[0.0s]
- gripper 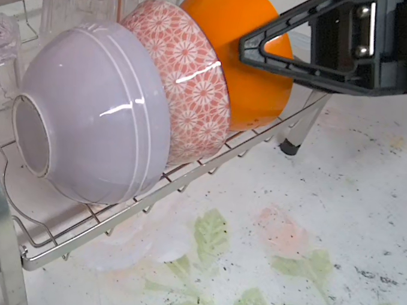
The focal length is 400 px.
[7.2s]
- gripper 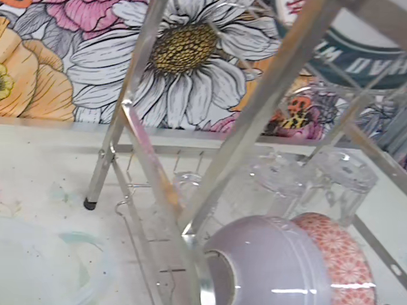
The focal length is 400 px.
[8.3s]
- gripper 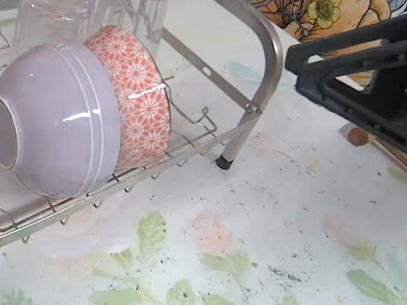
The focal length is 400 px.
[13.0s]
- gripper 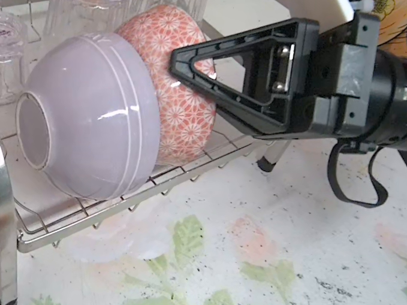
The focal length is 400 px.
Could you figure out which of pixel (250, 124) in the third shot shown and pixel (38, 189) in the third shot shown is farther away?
Pixel (250, 124) in the third shot shown

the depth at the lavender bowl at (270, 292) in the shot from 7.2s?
Approximately 337 mm

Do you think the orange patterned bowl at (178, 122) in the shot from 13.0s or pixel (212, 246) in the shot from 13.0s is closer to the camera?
The orange patterned bowl at (178, 122) in the shot from 13.0s

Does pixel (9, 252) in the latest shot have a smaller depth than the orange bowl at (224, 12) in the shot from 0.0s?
Yes

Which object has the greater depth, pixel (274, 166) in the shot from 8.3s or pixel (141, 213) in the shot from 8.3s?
Pixel (274, 166) in the shot from 8.3s

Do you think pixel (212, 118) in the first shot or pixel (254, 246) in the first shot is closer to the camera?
Pixel (212, 118) in the first shot

